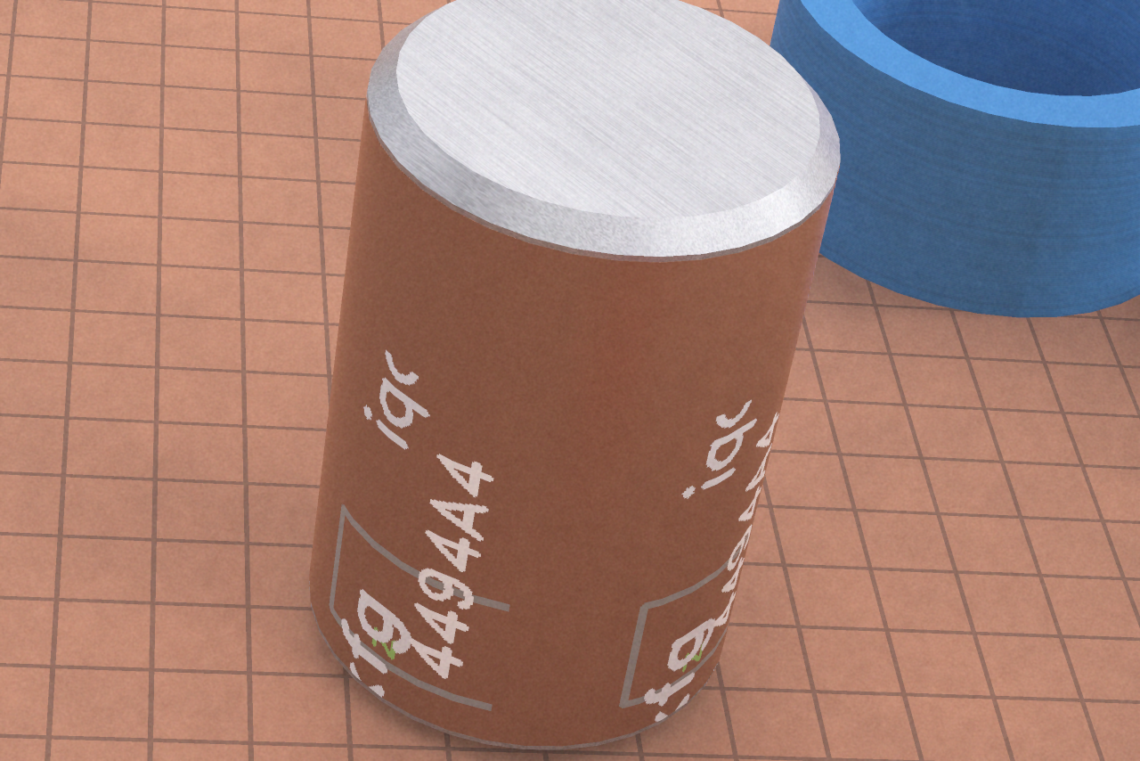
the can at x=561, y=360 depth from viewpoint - 42.8 centimetres
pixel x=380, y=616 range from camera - 47.2 centimetres
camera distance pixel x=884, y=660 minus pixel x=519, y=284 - 9.3 centimetres
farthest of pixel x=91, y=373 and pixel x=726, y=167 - pixel x=91, y=373
